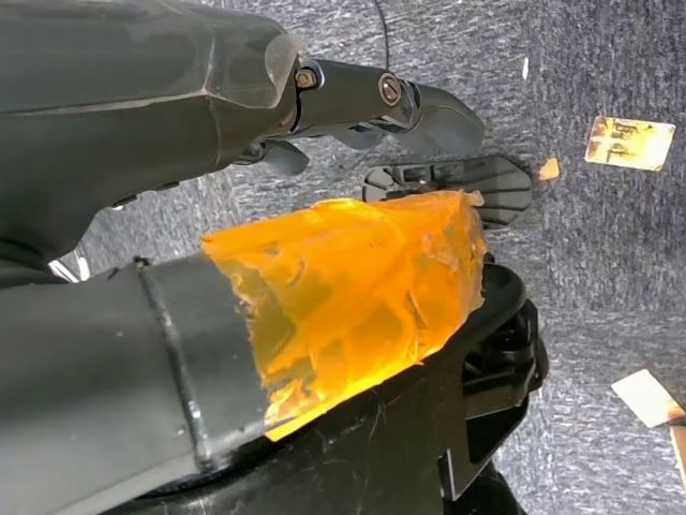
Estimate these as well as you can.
For my lab report, what is the width of the yellow room key card @ column 627, row 142 (cm)? Leave out the unit.
Answer: 5.4
How far away from the viewer does the yellow room key card @ column 627, row 142 sit (cm)? Leave out the unit.
Answer: 55.6
